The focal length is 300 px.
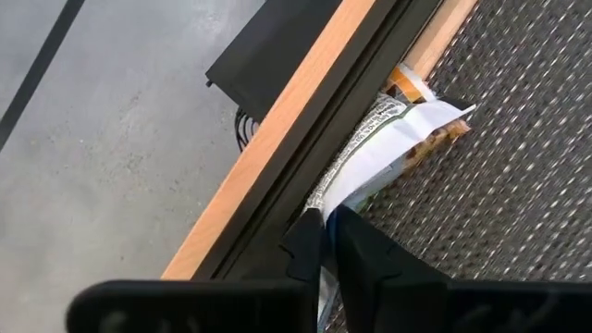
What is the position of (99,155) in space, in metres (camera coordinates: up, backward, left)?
(0.044, -0.945, 0.634)

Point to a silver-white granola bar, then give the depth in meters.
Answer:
[388, 139], 0.108 meters

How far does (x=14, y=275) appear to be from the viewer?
1.050m

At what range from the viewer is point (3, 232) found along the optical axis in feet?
3.407

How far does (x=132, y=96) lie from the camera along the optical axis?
0.917 metres

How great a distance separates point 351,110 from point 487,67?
0.058 metres

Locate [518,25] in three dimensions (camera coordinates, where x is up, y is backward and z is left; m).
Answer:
(0.057, -0.117, -0.087)

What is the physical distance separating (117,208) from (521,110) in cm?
105.7

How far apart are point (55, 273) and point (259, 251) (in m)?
1.222

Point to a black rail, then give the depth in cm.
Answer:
(305, 120), 11.9 cm

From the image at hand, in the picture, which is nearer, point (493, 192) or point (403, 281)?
point (403, 281)

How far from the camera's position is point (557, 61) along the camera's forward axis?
4.53 inches

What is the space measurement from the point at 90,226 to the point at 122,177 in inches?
7.93

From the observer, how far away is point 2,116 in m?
1.029

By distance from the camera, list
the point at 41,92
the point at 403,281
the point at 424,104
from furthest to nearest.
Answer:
the point at 41,92
the point at 424,104
the point at 403,281

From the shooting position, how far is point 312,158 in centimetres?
12.1

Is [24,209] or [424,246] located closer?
[424,246]

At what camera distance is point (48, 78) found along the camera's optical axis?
3.243 feet

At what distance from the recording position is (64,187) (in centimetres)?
97.6
